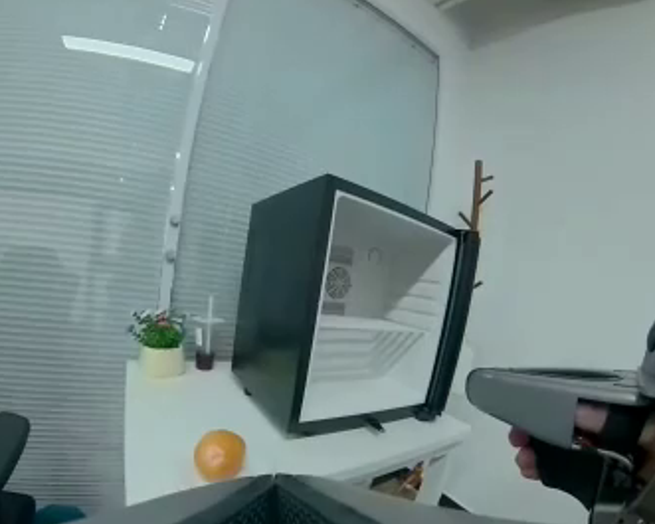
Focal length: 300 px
Find out if pixel (531, 287) is farther than 200cm from the camera
Answer yes or no. Answer: No
Would pixel (467, 212) be farther from the viewpoint than pixel (24, 281)? Answer yes or no. Answer: Yes
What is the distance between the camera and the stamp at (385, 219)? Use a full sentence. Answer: I don't see a stamp.
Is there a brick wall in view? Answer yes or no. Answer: No
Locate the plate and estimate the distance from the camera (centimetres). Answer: I can't tell, because I don't see any plate.
